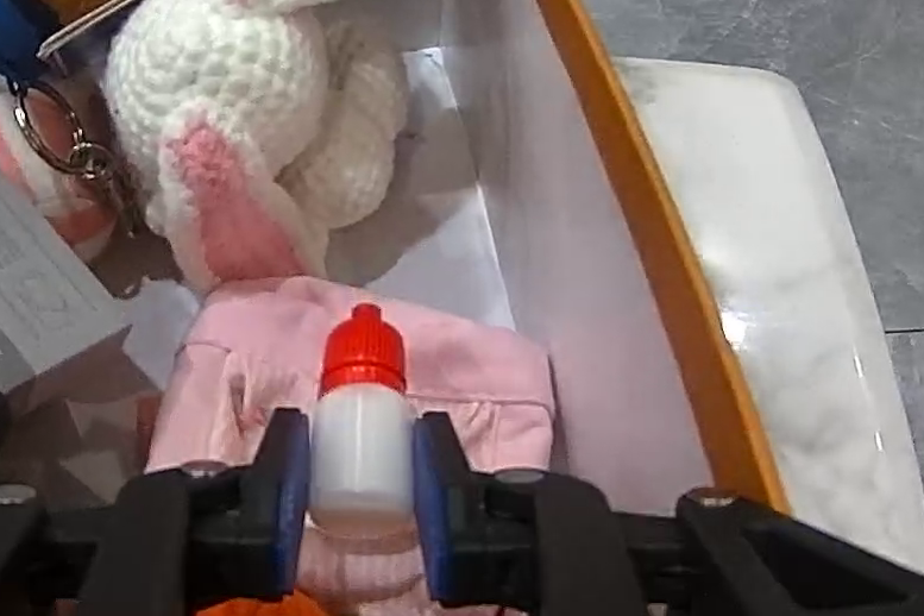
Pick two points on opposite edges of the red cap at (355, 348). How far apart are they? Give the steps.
Real size ≈ 1.3 cm
Endpoints: (326, 348), (403, 348)
Size in pixels = 403 - 326 = 77 px
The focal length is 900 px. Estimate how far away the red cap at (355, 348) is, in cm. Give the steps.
Depth = focal length · real size / size in pixels = 900 · 1.3 / 77 = 15.2 cm
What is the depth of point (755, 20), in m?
0.992
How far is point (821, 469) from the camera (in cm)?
22.1
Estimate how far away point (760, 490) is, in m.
0.105
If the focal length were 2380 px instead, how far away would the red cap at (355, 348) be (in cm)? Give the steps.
Depth = focal length · real size / size in pixels = 2380 · 1.3 / 77 = 40.2 cm
